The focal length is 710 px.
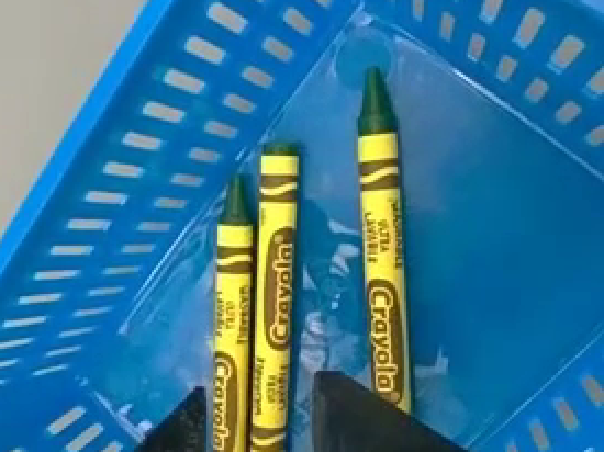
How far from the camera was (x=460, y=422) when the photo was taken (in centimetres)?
16.6

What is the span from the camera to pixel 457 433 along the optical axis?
0.167 meters

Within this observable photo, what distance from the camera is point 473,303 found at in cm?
16.4

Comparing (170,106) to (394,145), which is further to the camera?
(394,145)

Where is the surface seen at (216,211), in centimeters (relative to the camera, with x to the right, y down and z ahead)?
(-2.2, -0.3, 17.7)

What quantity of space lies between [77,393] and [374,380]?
0.258 ft

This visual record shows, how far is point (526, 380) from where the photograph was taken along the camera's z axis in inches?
6.42

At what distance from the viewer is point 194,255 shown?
17.8cm

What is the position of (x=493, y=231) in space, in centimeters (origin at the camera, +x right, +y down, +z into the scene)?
(4.0, 0.2, 16.2)

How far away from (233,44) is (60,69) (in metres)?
0.066

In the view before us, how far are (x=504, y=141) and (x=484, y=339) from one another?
4.3cm

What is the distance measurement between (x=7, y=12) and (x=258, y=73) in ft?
0.263

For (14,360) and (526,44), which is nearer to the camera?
(526,44)

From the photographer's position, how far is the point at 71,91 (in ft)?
0.601

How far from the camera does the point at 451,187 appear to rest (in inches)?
6.42

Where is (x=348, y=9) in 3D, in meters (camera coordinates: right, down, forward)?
(0.009, -0.046, 0.161)

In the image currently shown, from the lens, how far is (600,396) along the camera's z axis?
14.4 cm

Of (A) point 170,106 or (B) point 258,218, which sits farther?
(B) point 258,218

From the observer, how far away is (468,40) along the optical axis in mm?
142

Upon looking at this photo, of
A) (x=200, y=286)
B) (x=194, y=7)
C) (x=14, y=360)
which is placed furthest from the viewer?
(x=200, y=286)

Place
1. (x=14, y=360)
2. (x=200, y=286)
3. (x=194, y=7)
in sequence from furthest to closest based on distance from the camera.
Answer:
(x=200, y=286) → (x=14, y=360) → (x=194, y=7)

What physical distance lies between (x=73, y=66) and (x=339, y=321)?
95 millimetres

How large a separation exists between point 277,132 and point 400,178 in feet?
0.099
